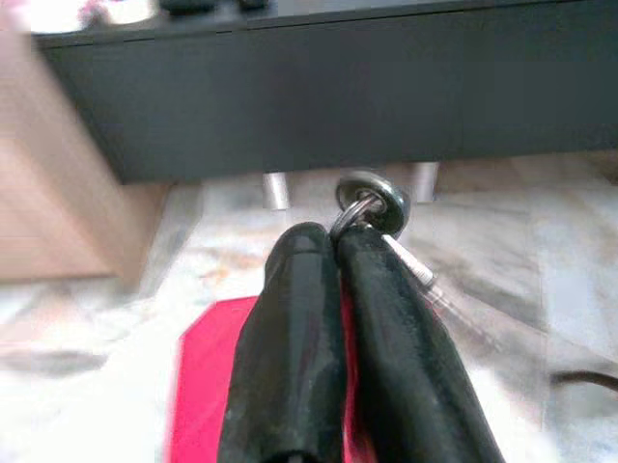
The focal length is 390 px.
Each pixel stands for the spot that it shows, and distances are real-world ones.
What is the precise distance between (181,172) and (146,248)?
274 mm

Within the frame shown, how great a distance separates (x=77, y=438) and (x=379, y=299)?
94.6cm

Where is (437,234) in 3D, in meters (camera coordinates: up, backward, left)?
(-0.024, -1.018, -0.340)

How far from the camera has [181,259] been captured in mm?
1044

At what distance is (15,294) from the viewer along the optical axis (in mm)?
1010

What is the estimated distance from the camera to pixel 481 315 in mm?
860

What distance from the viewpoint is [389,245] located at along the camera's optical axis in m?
0.080

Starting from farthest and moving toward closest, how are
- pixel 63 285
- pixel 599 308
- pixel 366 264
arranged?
pixel 63 285 → pixel 599 308 → pixel 366 264

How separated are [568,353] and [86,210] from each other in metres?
1.046

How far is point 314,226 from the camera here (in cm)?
8.3

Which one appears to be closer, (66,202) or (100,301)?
(66,202)

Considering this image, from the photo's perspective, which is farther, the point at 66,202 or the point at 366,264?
the point at 66,202

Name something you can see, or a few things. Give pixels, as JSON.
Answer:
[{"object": "key ring", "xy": [369, 200]}]

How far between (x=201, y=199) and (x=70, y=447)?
2.277ft

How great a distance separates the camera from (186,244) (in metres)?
1.079

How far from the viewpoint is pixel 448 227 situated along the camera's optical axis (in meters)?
1.031

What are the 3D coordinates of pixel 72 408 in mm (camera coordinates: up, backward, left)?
(-385, -811, 494)

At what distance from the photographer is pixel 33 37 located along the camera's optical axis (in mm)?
684
